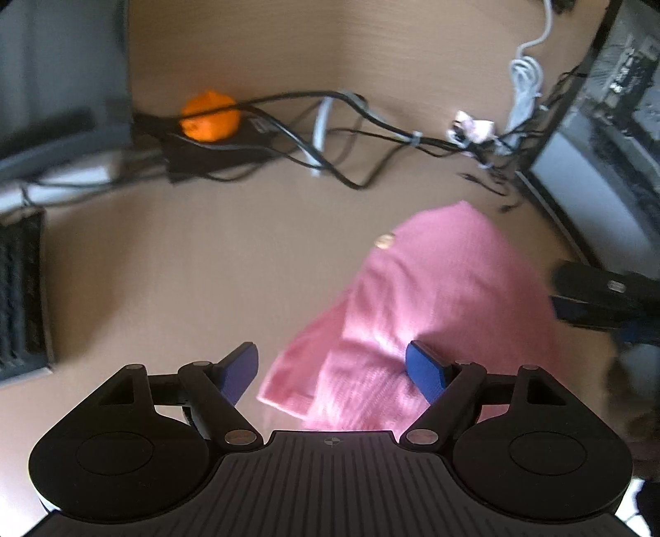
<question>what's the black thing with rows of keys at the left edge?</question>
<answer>It's a keyboard, only partly in view.</answer>
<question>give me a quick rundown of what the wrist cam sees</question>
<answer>A light tabletop with a crumpled pink cloth near the gripper fingers. Dark cables run along the back past a small orange object, with a black keyboard at the left edge. There are dark screen-like panels at the upper left and upper right.</answer>
<question>What's the camera depth reading for the spot at (x=587, y=189)? I need it in cm. Roughly is fine.</question>
<answer>29</answer>
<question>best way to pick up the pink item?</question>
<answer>Pinch a raised fold and lift slowly.</answer>
<question>What's the camera depth reading for the spot at (x=452, y=77)? I need it in cm. Roughly is fine.</question>
<answer>32</answer>
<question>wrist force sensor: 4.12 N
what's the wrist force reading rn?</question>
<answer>The wrist force sensor reads 4.12 N.</answer>
<question>For this image, determine the depth of the wooden desk at (x=206, y=256). I need it in cm. Roughly is fine.</question>
<answer>24</answer>
